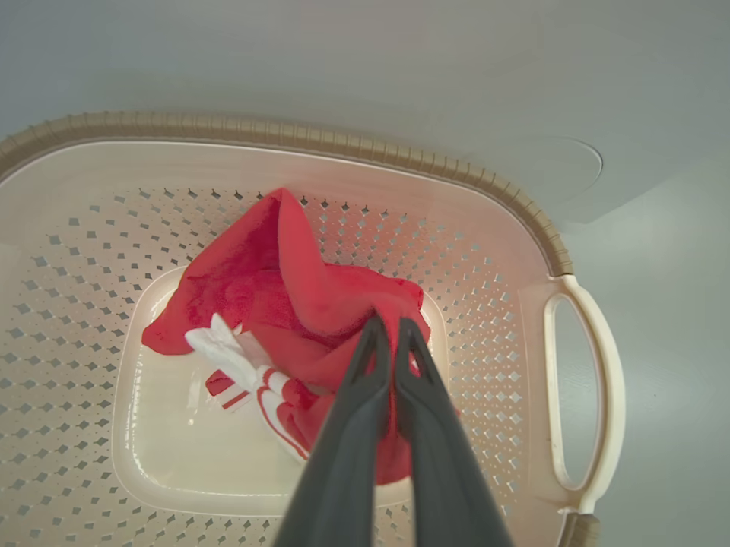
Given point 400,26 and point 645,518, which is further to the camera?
point 645,518

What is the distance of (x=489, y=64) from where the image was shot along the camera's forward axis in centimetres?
18.3

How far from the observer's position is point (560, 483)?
0.13 metres

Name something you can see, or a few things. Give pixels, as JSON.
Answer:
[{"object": "basket", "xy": [293, 135]}, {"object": "red clothes", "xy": [270, 289]}]

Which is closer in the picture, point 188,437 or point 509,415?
point 509,415

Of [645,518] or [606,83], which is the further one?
[645,518]

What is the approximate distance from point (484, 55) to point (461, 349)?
0.510 feet

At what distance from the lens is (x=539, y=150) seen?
250 millimetres

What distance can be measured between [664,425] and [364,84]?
1.268ft

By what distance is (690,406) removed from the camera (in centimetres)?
31.4

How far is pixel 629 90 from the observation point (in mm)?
193

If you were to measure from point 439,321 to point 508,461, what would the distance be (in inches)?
3.91

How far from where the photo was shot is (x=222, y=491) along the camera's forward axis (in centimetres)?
23.6

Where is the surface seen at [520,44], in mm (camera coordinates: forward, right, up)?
(171, 74, 109)

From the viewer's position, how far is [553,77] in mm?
191

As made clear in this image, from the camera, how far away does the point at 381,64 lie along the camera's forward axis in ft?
0.60

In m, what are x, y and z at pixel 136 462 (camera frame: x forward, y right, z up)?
(0.235, -0.145, -0.120)

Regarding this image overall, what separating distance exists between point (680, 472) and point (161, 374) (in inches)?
17.66
